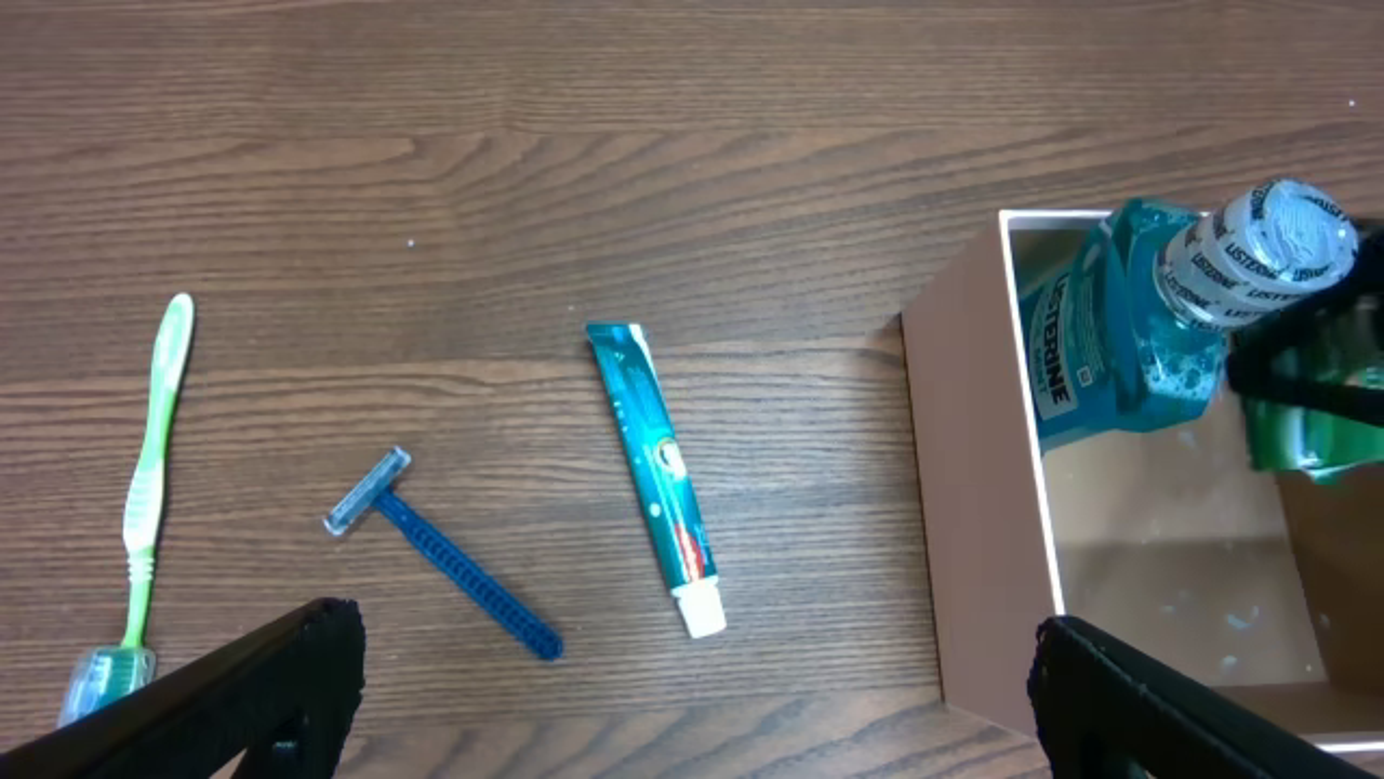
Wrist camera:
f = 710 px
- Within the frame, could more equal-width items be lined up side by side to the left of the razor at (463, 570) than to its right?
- no
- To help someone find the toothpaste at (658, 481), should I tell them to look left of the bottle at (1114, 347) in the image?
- yes
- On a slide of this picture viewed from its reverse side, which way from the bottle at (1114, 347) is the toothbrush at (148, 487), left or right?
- right
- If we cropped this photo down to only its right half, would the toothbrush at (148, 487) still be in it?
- no
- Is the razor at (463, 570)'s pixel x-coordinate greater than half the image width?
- no
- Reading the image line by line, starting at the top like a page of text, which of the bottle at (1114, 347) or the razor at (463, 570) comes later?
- the razor
